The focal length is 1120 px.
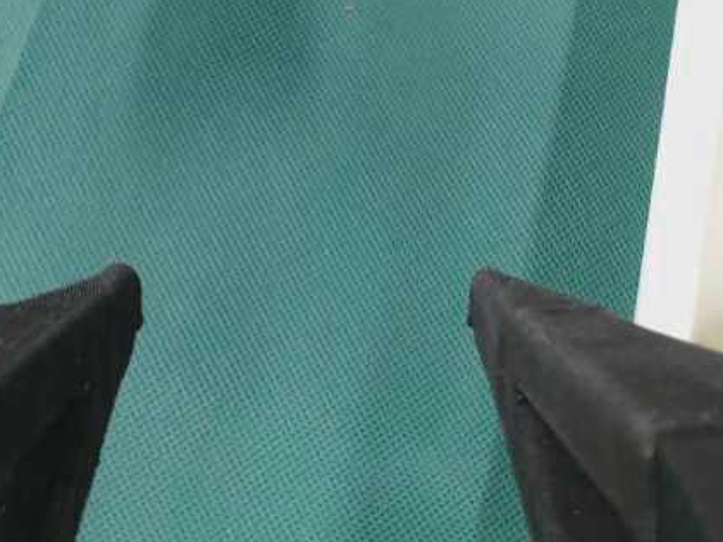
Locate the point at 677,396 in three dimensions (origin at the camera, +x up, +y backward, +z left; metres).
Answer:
(-0.011, -0.100, -0.028)

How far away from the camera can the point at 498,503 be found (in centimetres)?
23.1

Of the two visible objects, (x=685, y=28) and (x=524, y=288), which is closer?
(x=524, y=288)

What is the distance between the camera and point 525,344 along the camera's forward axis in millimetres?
130

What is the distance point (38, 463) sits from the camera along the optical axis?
12.7cm

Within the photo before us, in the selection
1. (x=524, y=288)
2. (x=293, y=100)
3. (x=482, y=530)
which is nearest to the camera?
(x=524, y=288)

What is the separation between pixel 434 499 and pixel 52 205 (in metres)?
0.101

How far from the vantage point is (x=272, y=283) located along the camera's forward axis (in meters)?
0.238

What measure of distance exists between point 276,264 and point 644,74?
9.9cm

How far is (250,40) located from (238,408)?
0.084 meters

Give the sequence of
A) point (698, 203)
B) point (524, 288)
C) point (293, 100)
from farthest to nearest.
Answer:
1. point (293, 100)
2. point (698, 203)
3. point (524, 288)

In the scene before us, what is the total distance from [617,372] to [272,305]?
0.136m

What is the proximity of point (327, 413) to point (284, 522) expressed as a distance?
2.3 centimetres

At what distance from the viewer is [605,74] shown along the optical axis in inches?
10.36

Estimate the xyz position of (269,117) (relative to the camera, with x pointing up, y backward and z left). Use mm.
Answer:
(34, -249, 21)

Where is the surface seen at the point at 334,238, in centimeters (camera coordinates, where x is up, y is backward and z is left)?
(0.7, -24.3, 0.6)

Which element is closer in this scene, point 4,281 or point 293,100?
point 4,281

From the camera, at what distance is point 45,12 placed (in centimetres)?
24.8

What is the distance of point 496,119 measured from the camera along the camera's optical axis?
0.256 metres

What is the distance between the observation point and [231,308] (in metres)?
0.235

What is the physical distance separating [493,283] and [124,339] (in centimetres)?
4.8

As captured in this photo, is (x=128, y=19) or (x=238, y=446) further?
(x=128, y=19)

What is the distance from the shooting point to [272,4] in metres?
0.257
